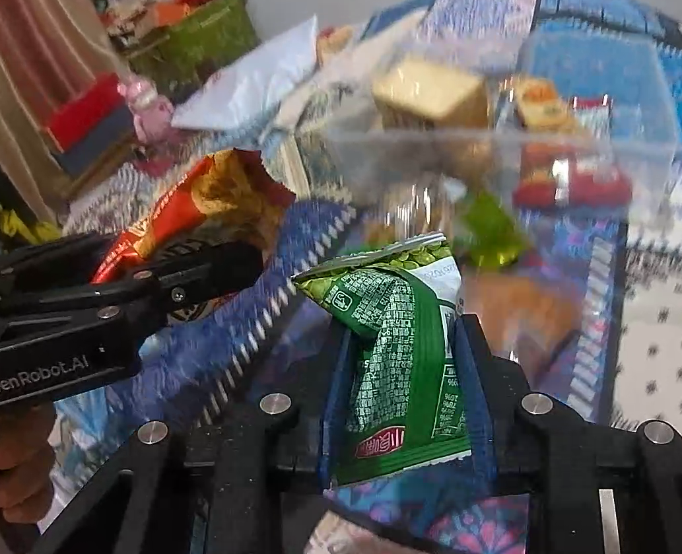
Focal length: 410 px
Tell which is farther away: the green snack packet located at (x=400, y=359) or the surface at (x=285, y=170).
surface at (x=285, y=170)

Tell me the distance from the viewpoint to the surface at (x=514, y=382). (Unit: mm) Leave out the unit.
82

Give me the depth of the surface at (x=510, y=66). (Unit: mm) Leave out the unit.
379

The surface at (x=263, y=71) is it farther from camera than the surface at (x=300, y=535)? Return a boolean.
True

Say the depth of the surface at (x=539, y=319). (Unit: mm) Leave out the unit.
205

